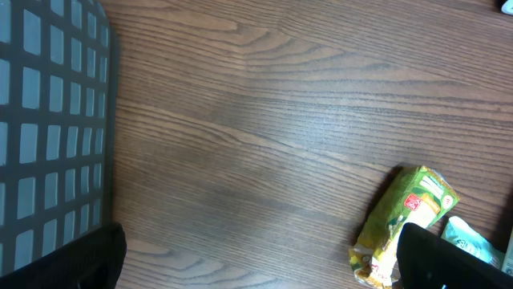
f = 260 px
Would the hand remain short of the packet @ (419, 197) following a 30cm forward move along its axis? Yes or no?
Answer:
No
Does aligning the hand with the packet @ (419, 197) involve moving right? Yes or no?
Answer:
Yes
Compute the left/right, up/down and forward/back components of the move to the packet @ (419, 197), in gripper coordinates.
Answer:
16.6cm to the right / 9.2cm down / 14.4cm forward
